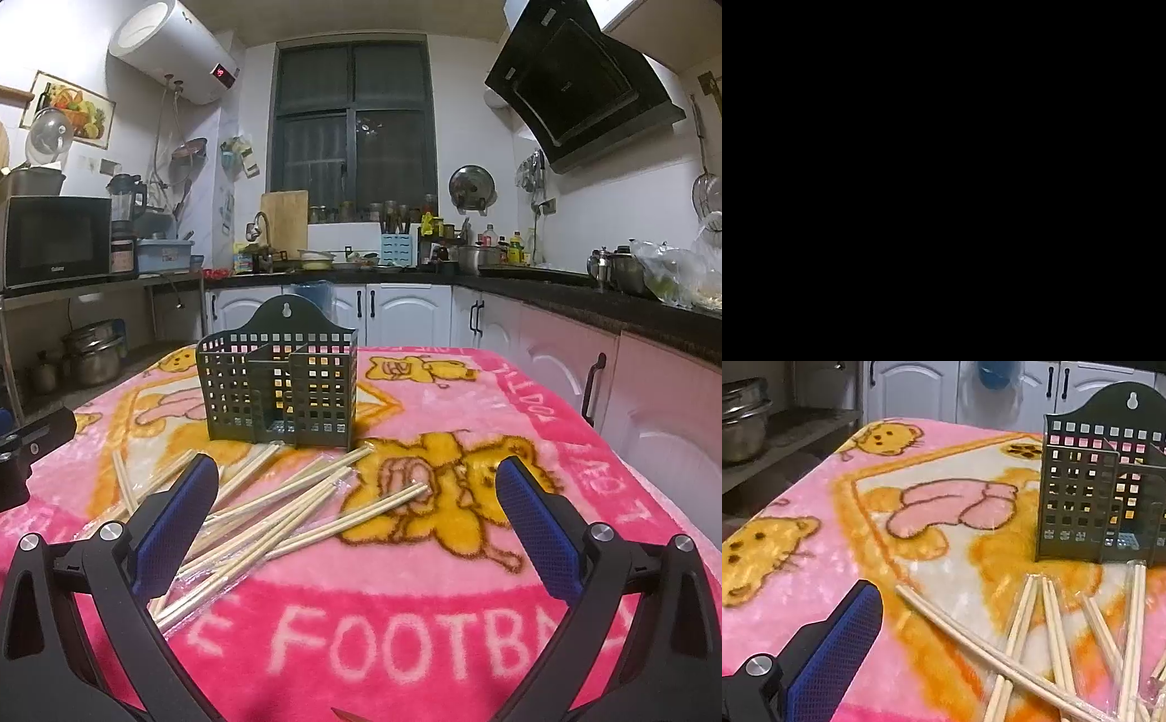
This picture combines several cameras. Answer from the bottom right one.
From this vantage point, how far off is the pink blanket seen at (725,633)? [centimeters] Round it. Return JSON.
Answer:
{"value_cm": 26}
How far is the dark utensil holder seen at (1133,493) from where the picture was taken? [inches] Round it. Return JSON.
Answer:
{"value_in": 12}
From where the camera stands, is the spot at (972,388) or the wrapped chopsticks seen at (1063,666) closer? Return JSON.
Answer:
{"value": "wrapped chopsticks seen at (1063,666)"}
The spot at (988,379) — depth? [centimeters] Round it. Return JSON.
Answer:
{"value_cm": 140}
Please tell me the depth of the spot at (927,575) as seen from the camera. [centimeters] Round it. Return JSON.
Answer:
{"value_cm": 33}
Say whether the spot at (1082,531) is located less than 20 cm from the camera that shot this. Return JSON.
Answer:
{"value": false}
